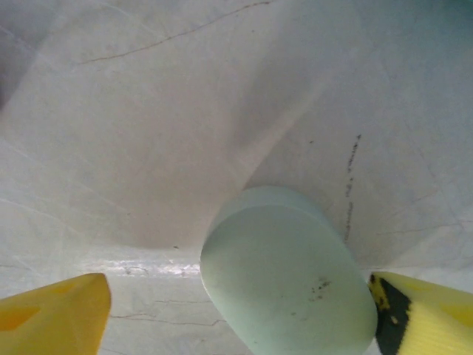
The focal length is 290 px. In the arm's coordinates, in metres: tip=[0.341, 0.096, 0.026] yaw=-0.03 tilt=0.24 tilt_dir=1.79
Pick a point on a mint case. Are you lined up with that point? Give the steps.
Mint case: pixel (284, 274)
Where the gripper would land: (237, 288)
Gap right in the picture ≈ 0.013 m
Gap up in the picture ≈ 0.012 m
Picture right, in the arm's axes = (cos(yaw), sin(yaw)) = (cos(-0.03), sin(-0.03)) = (1.000, -0.030)
Picture up, in the arm's axes = (-sin(yaw), cos(yaw)) = (0.030, 1.000)
Move = gap right · picture right + gap up · picture up = 0.013 · (1.000, -0.030) + 0.012 · (0.030, 1.000) = (0.013, 0.012) m
Target = tip + move = (0.341, 0.096) + (0.013, 0.012) = (0.354, 0.108) m
Length of the move = √(0.013² + 0.012²) = 0.018 m
Lined up (within 0.02 m)? 0.018 < 0.02, so yes
